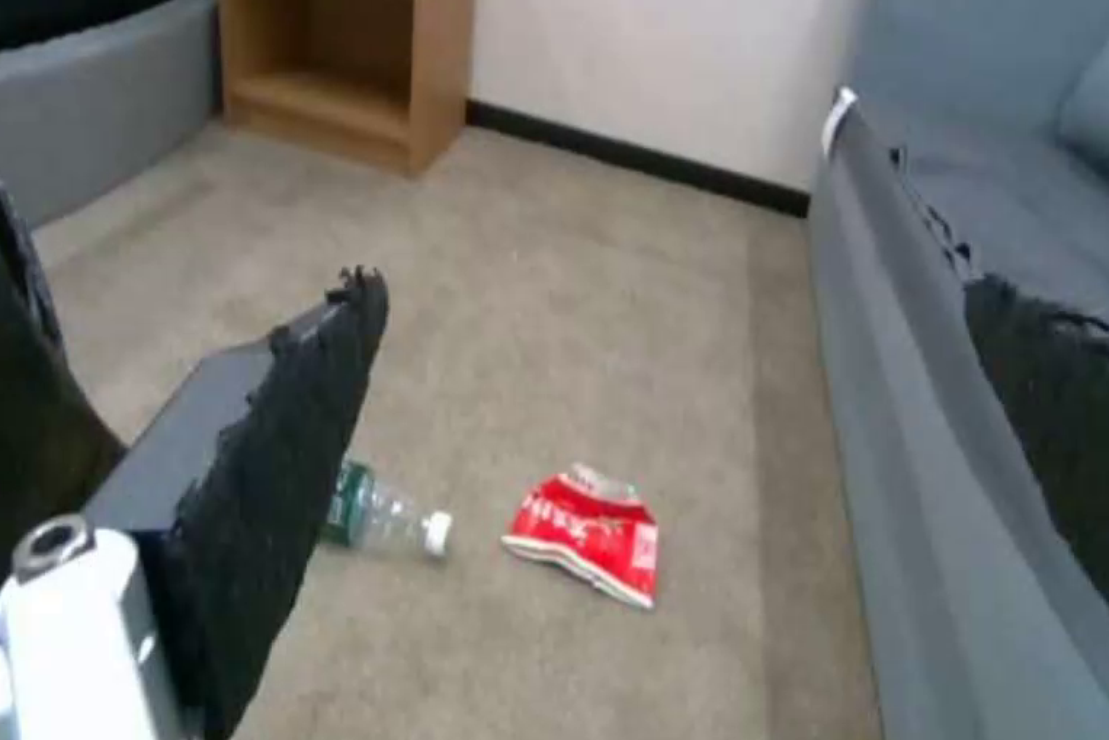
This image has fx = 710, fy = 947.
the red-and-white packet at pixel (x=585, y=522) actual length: 0.15 m
